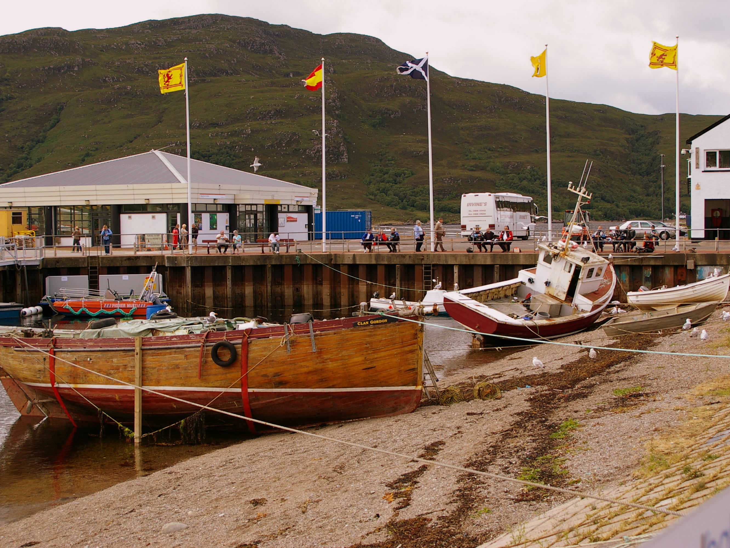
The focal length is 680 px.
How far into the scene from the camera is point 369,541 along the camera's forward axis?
747cm

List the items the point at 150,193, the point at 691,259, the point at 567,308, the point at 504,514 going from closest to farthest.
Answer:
the point at 504,514 → the point at 567,308 → the point at 691,259 → the point at 150,193

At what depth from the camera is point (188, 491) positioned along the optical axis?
10539mm

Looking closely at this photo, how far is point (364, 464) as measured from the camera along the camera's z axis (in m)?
10.6

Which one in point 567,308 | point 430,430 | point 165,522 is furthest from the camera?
point 567,308

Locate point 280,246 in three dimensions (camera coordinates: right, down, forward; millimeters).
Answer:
(-4454, -1462, 35750)

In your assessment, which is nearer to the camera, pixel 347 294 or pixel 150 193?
pixel 347 294

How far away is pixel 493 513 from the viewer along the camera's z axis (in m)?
7.61

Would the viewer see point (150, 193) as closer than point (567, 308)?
No

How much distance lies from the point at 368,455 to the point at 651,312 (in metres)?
14.7

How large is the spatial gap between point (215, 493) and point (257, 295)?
24720 mm

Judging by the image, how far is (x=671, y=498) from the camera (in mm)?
6422

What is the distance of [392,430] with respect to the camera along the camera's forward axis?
40.8 feet

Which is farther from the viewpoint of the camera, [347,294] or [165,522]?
[347,294]

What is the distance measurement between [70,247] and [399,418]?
114 ft

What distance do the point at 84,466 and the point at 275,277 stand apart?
22223 millimetres

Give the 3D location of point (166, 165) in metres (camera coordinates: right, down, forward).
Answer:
(-14.14, -7.71, 48.14)

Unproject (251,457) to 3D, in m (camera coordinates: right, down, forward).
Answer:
(-2.02, 3.27, 12.10)

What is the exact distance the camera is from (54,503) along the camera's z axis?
10.9m

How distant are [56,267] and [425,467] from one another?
30882 millimetres

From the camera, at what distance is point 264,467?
11305 millimetres

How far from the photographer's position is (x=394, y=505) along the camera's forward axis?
8459 mm

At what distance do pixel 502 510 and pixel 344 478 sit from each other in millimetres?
3058
